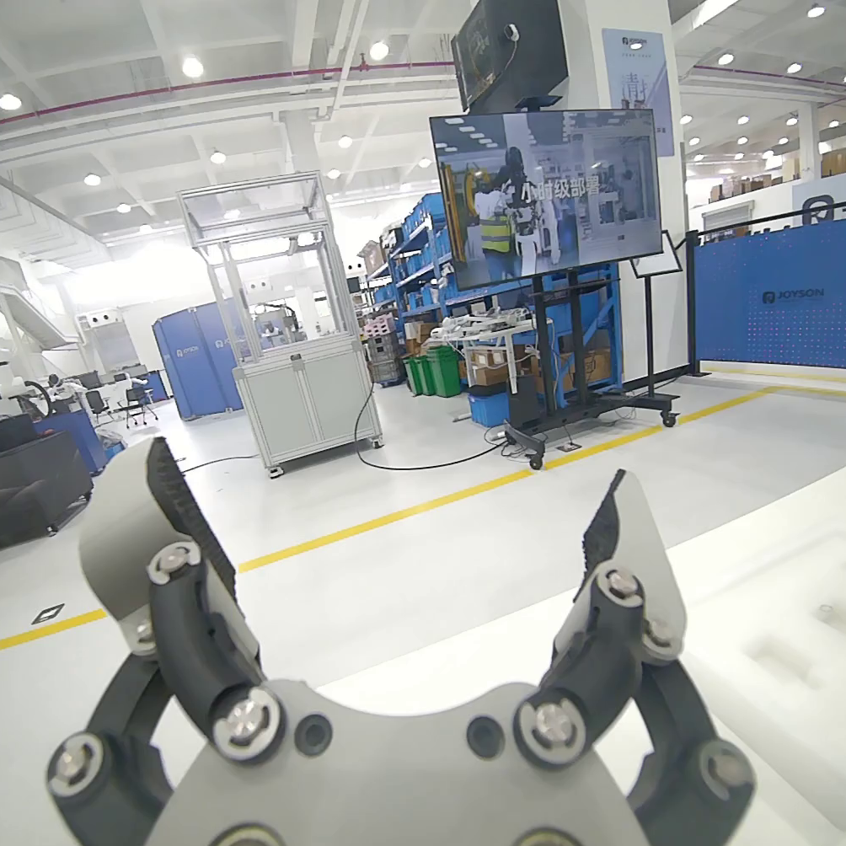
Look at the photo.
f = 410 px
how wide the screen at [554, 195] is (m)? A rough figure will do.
0.79
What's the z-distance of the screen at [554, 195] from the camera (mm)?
2137
